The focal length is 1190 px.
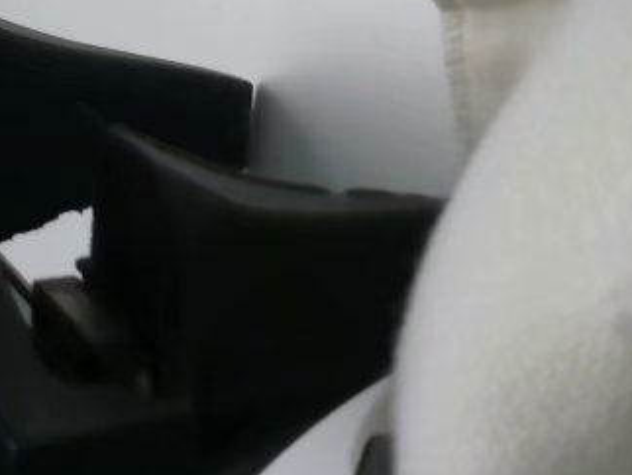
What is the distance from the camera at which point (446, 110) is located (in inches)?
7.97

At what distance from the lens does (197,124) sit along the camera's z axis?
9.25 inches

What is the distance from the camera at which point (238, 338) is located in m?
0.140

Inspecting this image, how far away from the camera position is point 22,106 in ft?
0.687

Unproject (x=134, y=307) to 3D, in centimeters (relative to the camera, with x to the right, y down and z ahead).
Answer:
(-2.2, 0.8, 14.8)

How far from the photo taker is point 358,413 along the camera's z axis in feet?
0.753

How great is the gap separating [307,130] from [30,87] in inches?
2.10

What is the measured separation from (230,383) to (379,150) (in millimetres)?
88

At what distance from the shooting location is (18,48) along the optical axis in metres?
0.205

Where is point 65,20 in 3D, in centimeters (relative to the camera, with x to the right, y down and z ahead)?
(-6.4, -5.6, 31.6)

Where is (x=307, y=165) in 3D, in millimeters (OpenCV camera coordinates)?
(-2, -14, 237)

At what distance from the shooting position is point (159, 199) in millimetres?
145

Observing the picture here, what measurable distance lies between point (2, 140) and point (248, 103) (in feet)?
0.175

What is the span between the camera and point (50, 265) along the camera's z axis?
1.094 ft

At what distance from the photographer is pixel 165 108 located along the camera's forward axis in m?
0.229

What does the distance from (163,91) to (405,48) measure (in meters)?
0.048
